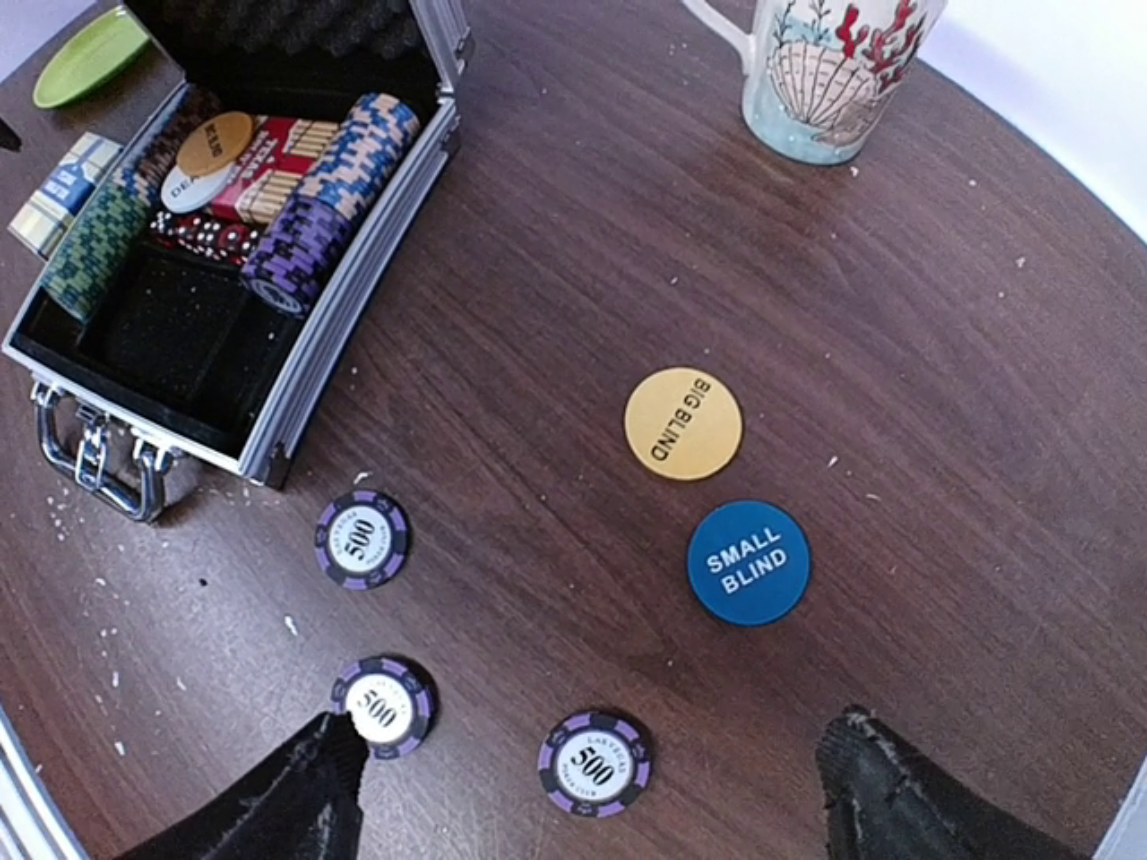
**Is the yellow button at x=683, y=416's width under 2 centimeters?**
No

